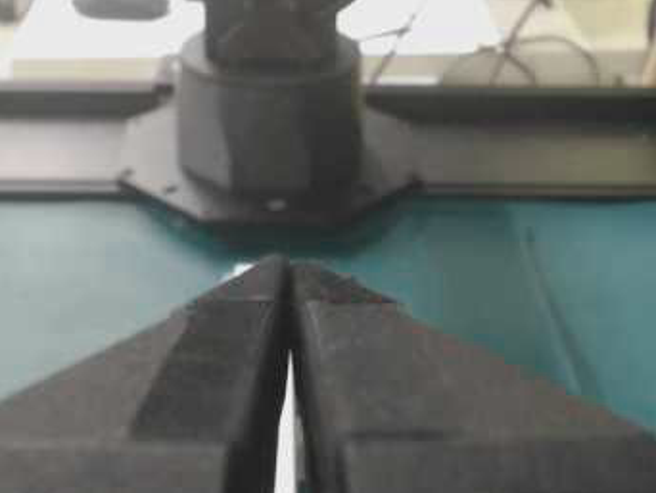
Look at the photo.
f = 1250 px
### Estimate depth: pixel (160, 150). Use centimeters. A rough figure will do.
73 centimeters

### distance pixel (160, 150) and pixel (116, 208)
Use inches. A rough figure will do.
2 inches

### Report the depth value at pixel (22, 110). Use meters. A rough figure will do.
0.83 meters

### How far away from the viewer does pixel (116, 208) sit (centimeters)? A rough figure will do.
71 centimeters

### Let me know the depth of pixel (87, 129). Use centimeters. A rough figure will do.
81 centimeters

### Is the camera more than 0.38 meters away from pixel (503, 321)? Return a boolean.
true

